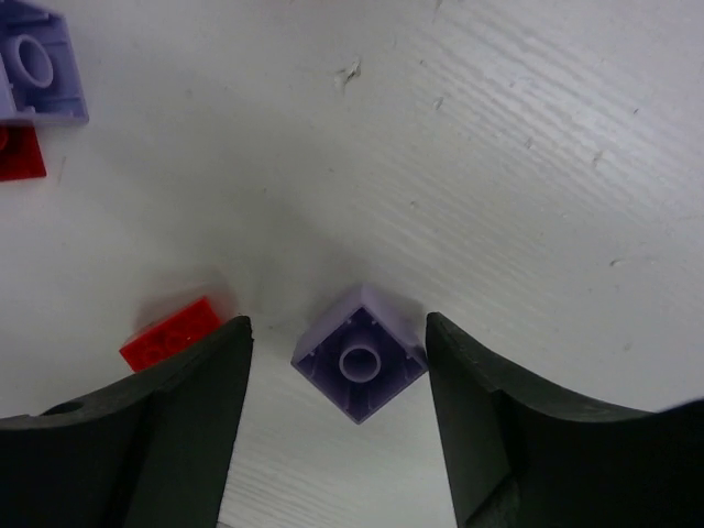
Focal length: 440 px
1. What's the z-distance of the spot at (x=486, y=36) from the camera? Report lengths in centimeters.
Roughly 13.1 cm.
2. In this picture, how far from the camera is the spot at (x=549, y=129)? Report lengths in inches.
Roughly 5.4 in.
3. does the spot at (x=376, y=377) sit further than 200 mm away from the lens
No.
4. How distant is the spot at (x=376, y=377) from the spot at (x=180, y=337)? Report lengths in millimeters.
Roughly 68 mm.
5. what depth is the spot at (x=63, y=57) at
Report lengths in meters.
Roughly 0.132 m.
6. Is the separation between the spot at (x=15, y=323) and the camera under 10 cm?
No.
